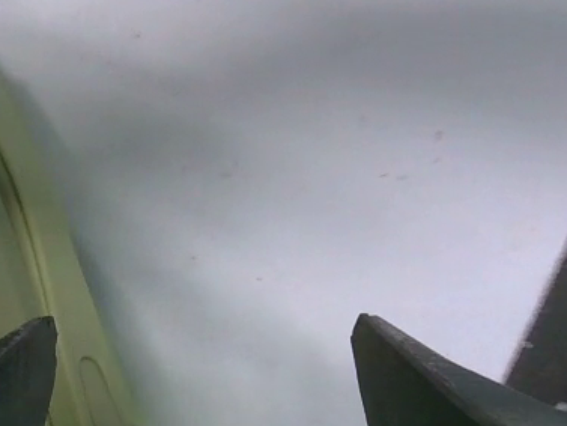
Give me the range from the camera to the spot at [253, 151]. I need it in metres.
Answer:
0.262 metres.
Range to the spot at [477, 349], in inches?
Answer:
8.9 inches.
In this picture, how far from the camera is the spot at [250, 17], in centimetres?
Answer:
27.2 centimetres.
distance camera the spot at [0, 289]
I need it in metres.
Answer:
0.197 metres.
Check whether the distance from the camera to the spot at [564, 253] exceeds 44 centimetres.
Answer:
No.
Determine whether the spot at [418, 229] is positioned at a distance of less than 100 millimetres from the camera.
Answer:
No.
